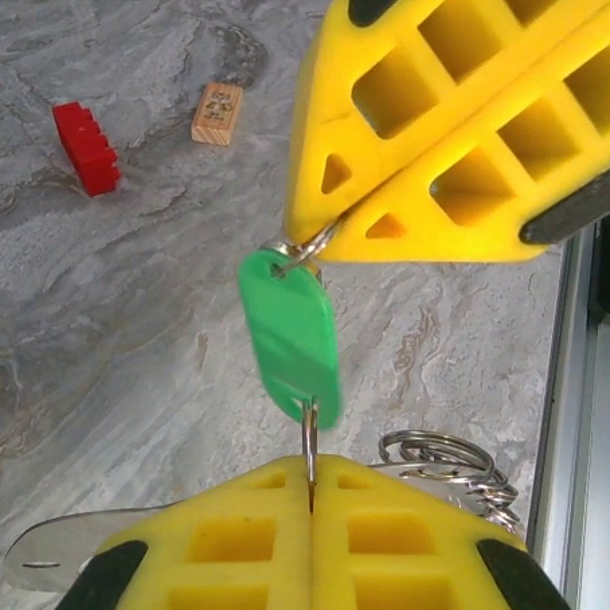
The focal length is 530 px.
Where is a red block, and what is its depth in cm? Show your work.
Pixel: (93, 156)
Opposite edges: (66, 103), (110, 191)
Apparent span = sqrt((110 - 66)**2 + (191 - 103)**2) = 98 px
True span ~ 7.0 cm
Distance = focal length * true span / apparent span = 530 * 7.0 / 98 = 37.9 cm
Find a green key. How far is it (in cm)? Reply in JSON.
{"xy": [286, 304], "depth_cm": 9.8}
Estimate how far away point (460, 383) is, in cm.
31.1
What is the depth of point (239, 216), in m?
0.369
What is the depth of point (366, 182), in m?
0.082
